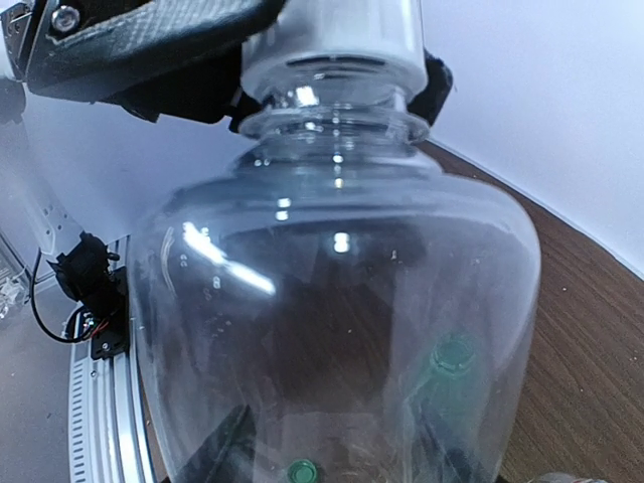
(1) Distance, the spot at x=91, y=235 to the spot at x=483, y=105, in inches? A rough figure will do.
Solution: It's about 29 inches.
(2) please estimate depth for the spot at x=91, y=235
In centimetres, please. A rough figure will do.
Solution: 42 centimetres from the camera.
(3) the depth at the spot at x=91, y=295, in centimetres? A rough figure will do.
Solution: It's about 43 centimetres away.
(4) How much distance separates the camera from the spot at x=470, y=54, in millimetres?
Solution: That's 569 millimetres.
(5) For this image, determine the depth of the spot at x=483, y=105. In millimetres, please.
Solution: Its depth is about 597 millimetres.
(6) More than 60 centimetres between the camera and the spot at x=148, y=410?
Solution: No.
